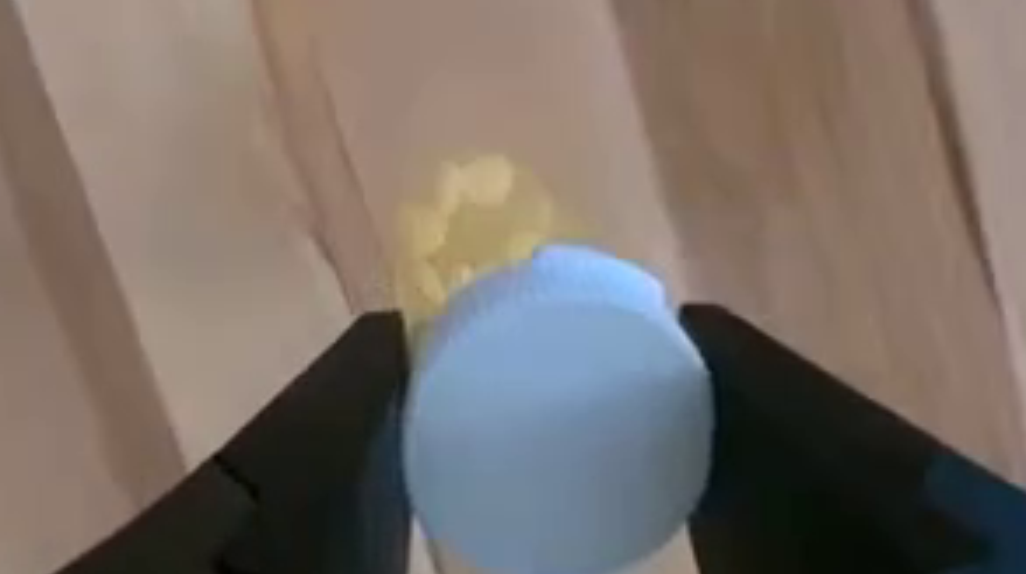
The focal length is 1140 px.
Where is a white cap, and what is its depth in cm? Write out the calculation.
Pixel: (565, 404)
Opposite edges: (480, 280), (623, 565)
Apparent size = √((623 - 480)² + (565 - 280)²) = 319 px
True size ≈ 2.6 cm
Depth = focal length · true size / apparent size = 1140 · 2.6 / 319 = 9.3 cm
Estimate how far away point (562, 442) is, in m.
0.09
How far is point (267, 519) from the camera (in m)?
0.07
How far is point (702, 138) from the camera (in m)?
0.17
